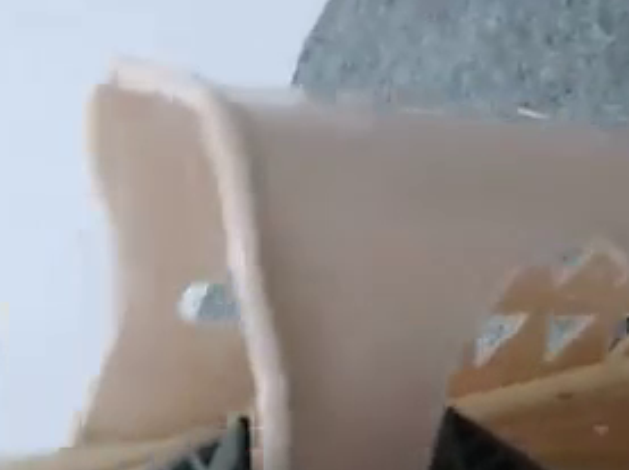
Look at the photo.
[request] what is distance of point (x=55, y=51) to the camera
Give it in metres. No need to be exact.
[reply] about 0.46 m
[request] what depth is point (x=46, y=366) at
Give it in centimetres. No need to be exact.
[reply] about 57 cm
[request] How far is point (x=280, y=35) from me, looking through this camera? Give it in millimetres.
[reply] about 487 mm
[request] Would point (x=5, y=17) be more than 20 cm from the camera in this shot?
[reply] yes
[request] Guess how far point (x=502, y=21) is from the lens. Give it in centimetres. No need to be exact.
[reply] about 37 cm
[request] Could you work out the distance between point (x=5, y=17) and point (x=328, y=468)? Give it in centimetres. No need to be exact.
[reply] about 38 cm
